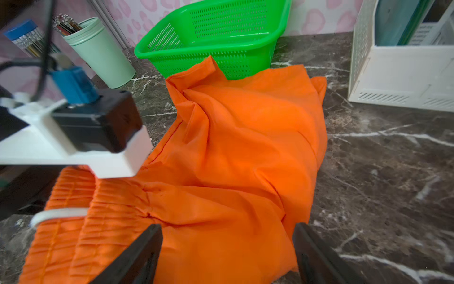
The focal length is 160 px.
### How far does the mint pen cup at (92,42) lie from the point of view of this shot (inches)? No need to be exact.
17

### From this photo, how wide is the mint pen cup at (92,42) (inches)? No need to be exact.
4

